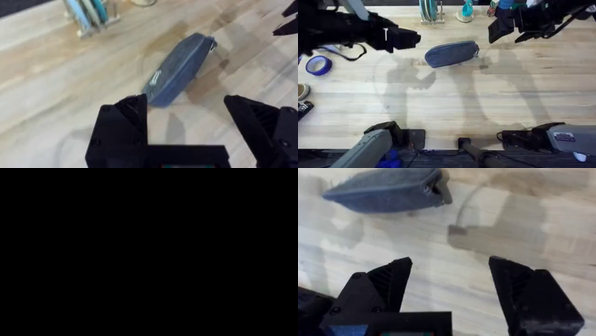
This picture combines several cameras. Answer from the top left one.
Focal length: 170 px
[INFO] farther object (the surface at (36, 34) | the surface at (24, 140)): the surface at (36, 34)
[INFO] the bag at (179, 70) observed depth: 37.1 centimetres
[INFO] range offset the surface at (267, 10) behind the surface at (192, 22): 8.4 centimetres
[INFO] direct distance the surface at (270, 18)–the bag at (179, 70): 49.2 centimetres
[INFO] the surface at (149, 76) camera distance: 45.2 centimetres
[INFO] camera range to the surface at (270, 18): 61.2 centimetres
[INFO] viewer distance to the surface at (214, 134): 43.4 centimetres
